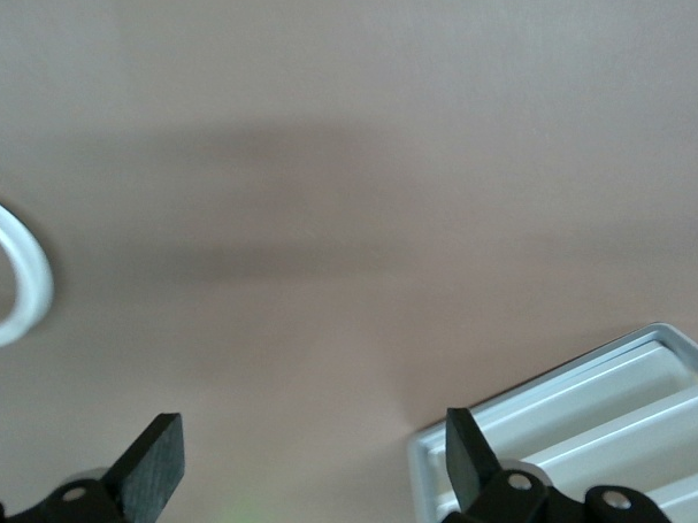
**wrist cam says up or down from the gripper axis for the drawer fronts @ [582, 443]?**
Down.

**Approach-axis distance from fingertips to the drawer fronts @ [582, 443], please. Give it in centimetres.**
20.4 cm.

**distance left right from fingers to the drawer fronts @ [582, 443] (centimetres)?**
Right 21.3 cm.

